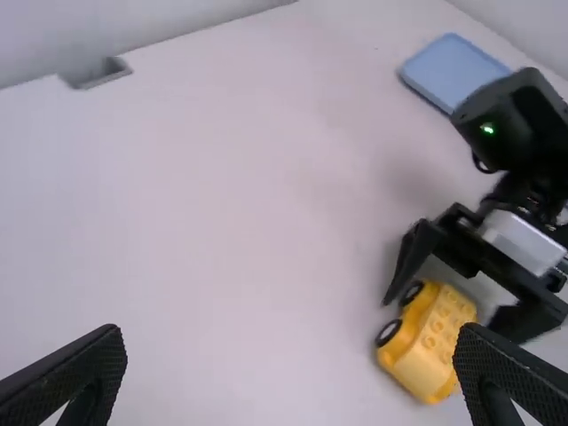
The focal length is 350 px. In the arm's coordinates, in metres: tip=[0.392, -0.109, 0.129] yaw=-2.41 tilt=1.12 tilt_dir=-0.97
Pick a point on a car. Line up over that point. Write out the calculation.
Car: pixel (428, 343)
Spot straight below the gripper: (228, 418)
Error right in the picture ≈ 0.136 m
Error up in the picture ≈ 0.047 m
Picture right, in the arm's axes = (cos(yaw), sin(yaw)) = (cos(-2.41), sin(-2.41)) = (-0.744, -0.668)
Picture up, in the arm's axes = (-sin(yaw), cos(yaw)) = (0.668, -0.744)
Move = error right · picture right + error up · picture up = 0.136 · (-0.744, -0.668) + 0.047 · (0.668, -0.744) = (-0.070, -0.126) m
Goal = tip + move = (0.392, -0.109) + (-0.070, -0.126) = (0.322, -0.235) m
Distance to move = √((-0.070)² + (-0.126)²) = 0.144 m
Lined up already (within 0.02 m)? 0.144 ≥ 0.02, so no
